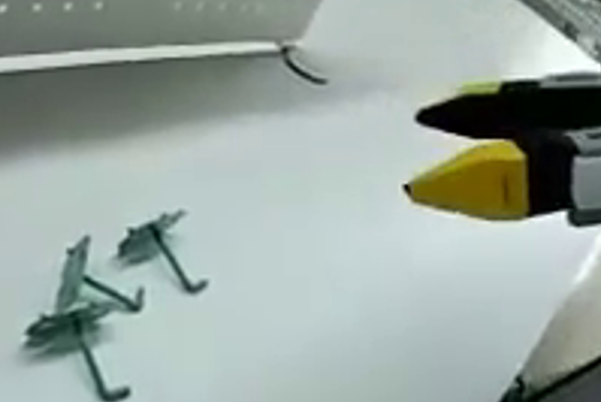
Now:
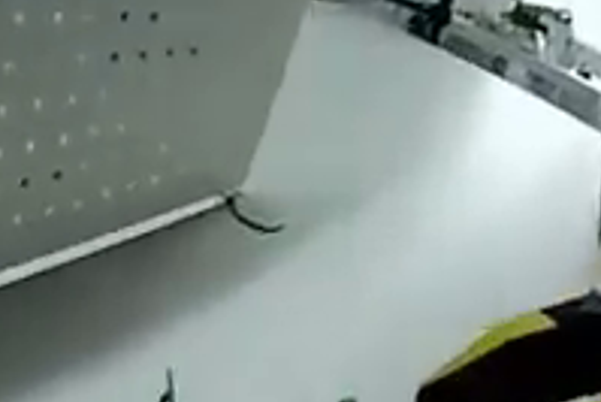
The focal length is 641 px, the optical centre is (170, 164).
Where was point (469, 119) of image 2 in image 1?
[521, 56]
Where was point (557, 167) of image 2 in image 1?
hidden
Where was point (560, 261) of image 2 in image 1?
hidden
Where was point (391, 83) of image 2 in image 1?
[453, 6]
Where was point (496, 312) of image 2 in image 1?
hidden
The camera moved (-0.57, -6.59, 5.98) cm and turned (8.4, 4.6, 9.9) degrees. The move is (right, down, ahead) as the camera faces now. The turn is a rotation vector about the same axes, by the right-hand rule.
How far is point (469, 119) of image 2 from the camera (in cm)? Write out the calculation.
Same point in image 1: (521, 56)
Lens distortion: too large to triangulate
Depth ≈ 114.3 cm
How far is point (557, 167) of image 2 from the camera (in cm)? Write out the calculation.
Same point in image 1: hidden, so can't triangulate
Depth ≈ 104.3 cm
